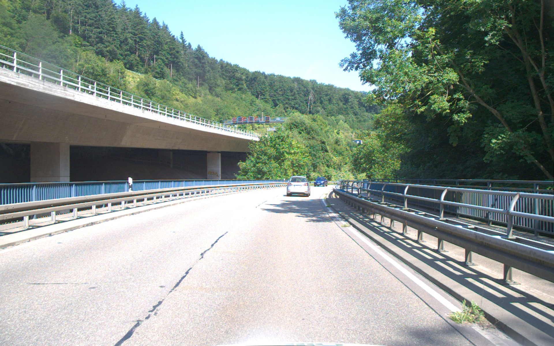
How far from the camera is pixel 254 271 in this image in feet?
24.2

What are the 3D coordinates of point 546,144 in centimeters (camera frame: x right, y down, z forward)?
(892, -83, 1567)

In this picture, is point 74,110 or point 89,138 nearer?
point 74,110

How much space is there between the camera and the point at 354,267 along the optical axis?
26.4 feet

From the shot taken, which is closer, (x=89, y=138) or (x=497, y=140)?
(x=497, y=140)

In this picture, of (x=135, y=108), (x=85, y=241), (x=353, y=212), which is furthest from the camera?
(x=135, y=108)

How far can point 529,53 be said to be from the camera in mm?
14859

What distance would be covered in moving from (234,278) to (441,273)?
3188 mm

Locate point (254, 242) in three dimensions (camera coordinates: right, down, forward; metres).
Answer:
(-0.62, 1.59, 10.70)

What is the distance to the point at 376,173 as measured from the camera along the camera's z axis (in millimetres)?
44796

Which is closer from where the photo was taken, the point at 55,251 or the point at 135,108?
the point at 55,251

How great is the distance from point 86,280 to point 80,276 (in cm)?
29

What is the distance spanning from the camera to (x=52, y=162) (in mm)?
38041

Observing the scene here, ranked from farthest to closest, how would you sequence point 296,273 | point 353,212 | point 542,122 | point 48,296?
point 353,212, point 542,122, point 296,273, point 48,296

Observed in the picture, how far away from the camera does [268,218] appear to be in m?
16.7

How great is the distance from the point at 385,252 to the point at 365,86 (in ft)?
19.5

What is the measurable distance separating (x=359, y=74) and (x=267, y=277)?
8.32 meters

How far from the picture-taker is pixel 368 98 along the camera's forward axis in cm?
1247

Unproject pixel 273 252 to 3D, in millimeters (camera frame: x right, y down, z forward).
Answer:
(-150, 1568, 9343)

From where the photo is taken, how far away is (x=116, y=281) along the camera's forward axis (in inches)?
254

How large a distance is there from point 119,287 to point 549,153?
49.1ft

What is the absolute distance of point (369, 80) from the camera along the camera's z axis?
537 inches

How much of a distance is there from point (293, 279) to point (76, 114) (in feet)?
118
